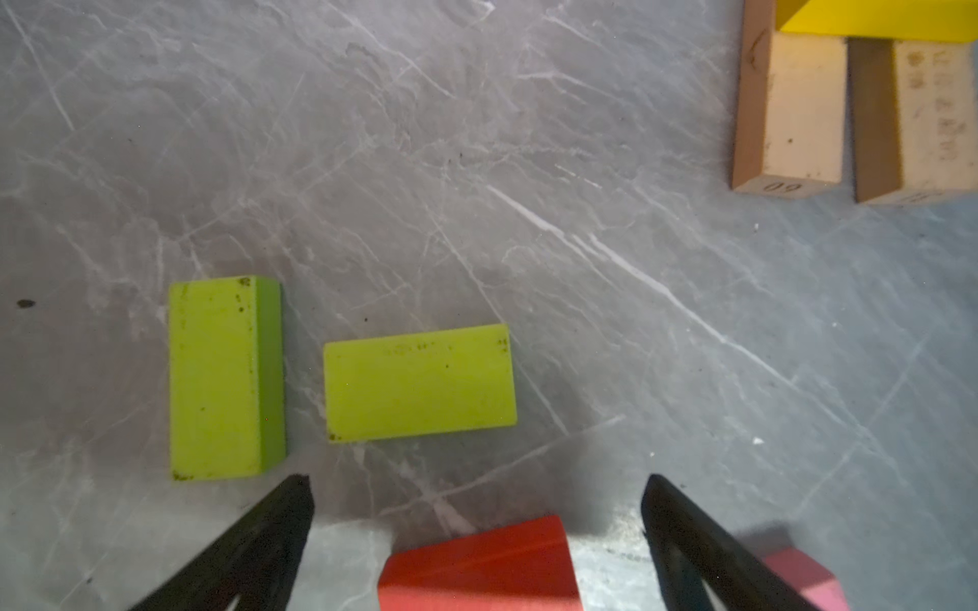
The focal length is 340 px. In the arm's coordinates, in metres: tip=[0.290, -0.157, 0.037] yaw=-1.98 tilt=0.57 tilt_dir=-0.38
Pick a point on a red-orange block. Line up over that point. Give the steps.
Red-orange block: pixel (479, 565)
Where the gripper would land: (475, 461)
Gap right in the picture ≈ 0.001 m
Gap up in the picture ≈ -0.025 m
Picture right, in the arm's axes = (cos(yaw), sin(yaw)) = (cos(-1.98), sin(-1.98)) = (-0.398, -0.917)
Picture up, in the arm's axes = (-sin(yaw), cos(yaw)) = (0.917, -0.398)
Move = gap right × picture right + gap up × picture up = 0.001 × (-0.398, -0.917) + (-0.025) × (0.917, -0.398) = (-0.023, 0.009) m
New position = tip + move = (0.290, -0.157) + (-0.023, 0.009) = (0.267, -0.148) m
Distance to move = √((-0.023)² + 0.009²) = 0.025 m
Lined up already (within 0.02 m)? 0.025 ≥ 0.02, so no
